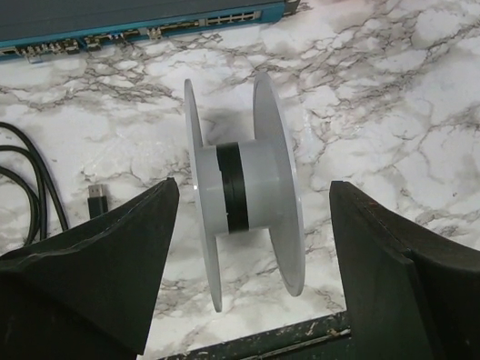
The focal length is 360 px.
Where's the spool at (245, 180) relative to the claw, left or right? The answer is left.
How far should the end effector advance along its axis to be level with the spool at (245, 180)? Looks like 7.9 cm.
